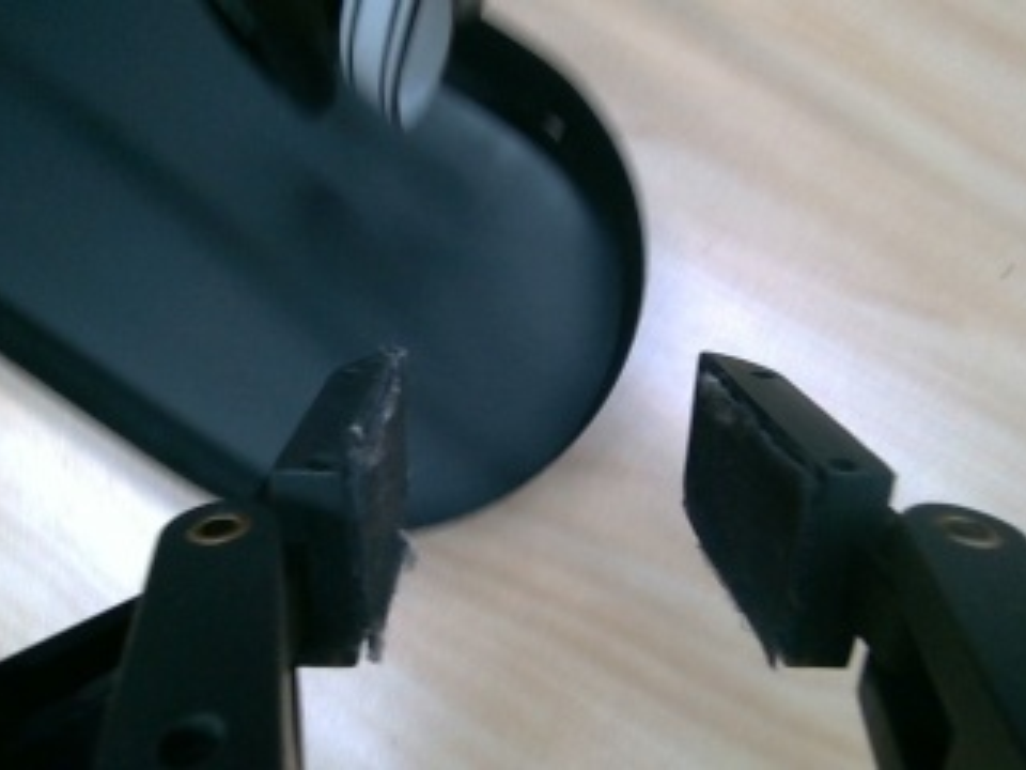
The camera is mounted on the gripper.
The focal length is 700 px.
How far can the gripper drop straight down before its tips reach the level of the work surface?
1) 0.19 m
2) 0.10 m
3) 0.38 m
2

